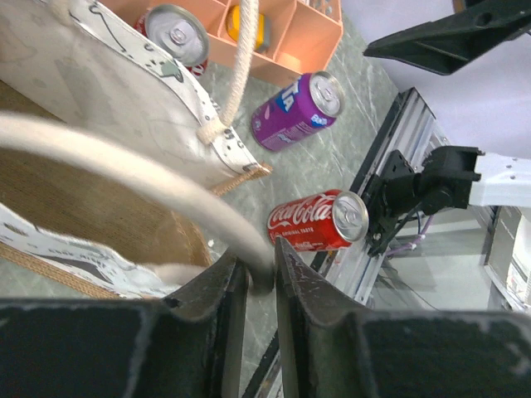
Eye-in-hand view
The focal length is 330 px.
> How wide is the purple can at x=309, y=105 from the gripper's point of view?
A) 2.8 cm
B) 5.9 cm
B)
> real length of the purple can at x=309, y=105?
A) 24.4 cm
B) 5.8 cm
C) 11.9 cm
C)
> How far is the red can at x=328, y=220 from where the picture was taken?
A) 56.5 cm
B) 32.7 cm
C) 11.0 cm
D) 19.0 cm
B)
> Which is nearer to us in this shot, the handle at x=188, y=201 or the purple can at x=309, y=105?
A) the handle
B) the purple can
A)
> How far is the red can at x=328, y=220 from the purple can at x=309, y=105?
A) 26.9 cm
B) 12.3 cm
B)
